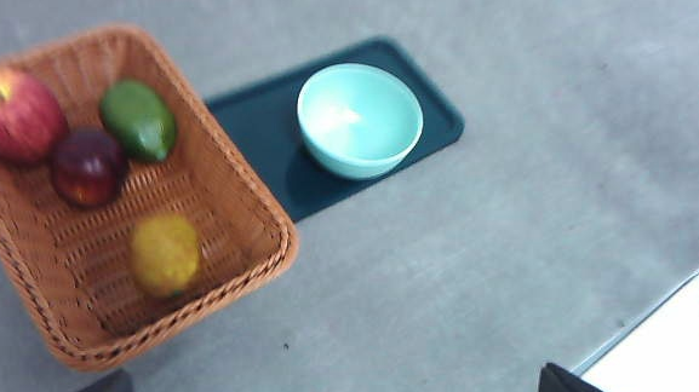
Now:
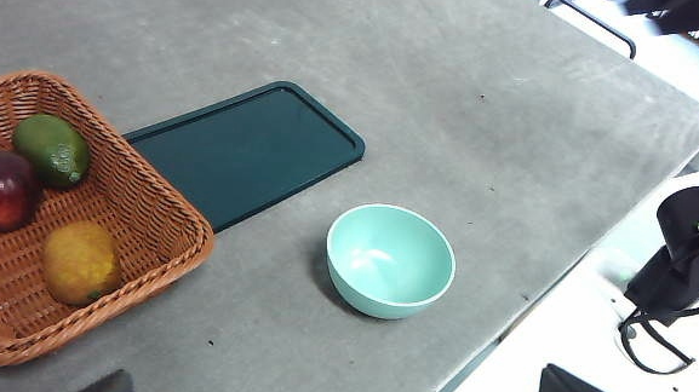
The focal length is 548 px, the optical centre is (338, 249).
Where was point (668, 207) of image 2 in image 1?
out of view
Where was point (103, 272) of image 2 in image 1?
[188, 272]
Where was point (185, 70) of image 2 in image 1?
[277, 17]
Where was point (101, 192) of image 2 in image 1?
[186, 168]
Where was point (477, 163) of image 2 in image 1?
[588, 154]
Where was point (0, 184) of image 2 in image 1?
[87, 166]
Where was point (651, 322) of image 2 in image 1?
out of view
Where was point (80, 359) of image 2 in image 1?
[160, 353]
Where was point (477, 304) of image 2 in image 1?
[566, 327]
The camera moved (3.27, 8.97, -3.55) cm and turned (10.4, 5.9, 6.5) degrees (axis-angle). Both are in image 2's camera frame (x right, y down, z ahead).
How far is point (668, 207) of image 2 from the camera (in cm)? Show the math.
Same point in image 1: out of view, so can't triangulate
Depth by eye ≈ 52.7 cm
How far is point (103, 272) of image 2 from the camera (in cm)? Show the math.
Same point in image 1: (188, 272)
Lens distortion: small
Corrected for the turn = (188, 272) rotated by (-10.4, -5.9, -6.5) degrees = (130, 398)
Parallax in y = 398 − 272 = 126 px
Pixels from centre = 398 − 249 = 149 px
Depth = (focal length × move down − pixels from centre × move ahead) / parallax = (548 × 8.97 − 149 × (-3.55)) / 126 = (4915.56 − (-528.95)) / 126 = 5444.51 / 126 = 43.2 cm
